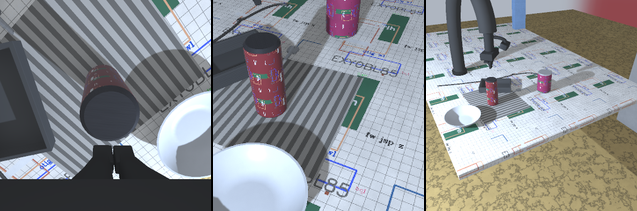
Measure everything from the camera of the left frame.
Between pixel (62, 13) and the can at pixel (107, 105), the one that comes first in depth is the can at pixel (107, 105).
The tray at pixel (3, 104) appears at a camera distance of 28.4 cm.
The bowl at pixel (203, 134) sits 32.3 cm from the camera.
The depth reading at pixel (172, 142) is 32.3 cm.
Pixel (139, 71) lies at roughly 28.2 cm from the camera.
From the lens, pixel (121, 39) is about 26.5 cm away.
